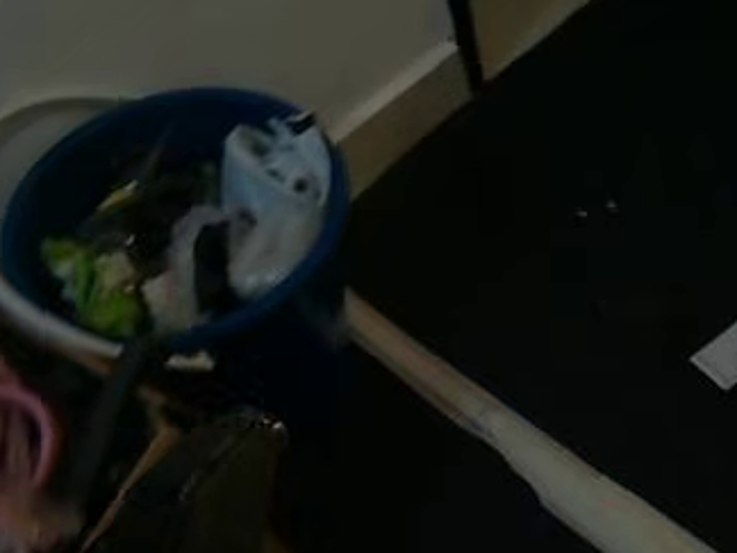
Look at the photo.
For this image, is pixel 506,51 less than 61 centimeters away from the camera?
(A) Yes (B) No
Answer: (B) No
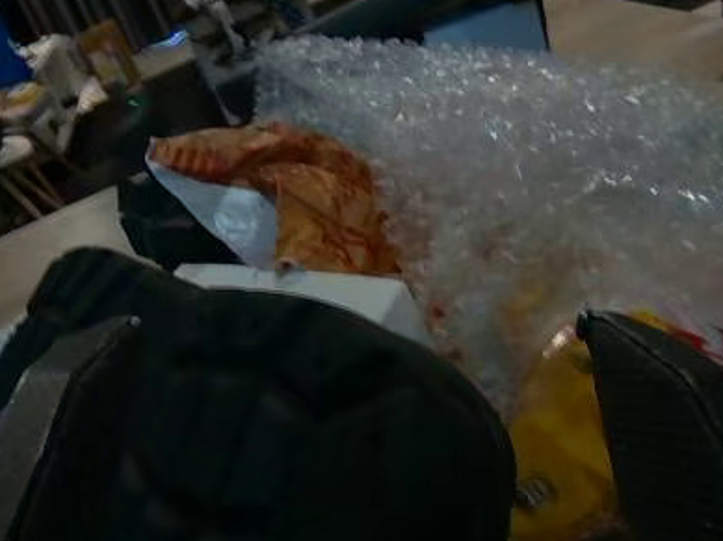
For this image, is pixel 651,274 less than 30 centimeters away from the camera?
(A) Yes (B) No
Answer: (A) Yes
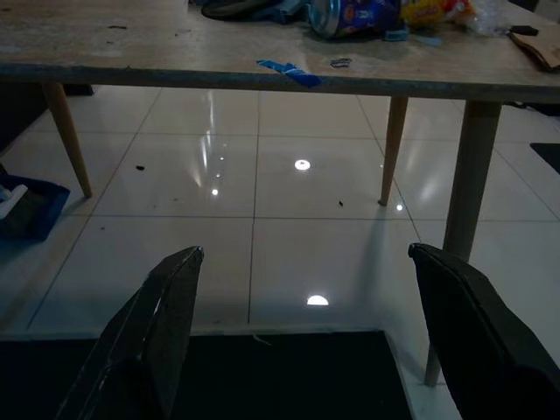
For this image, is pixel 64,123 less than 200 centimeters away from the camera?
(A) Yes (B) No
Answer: (A) Yes
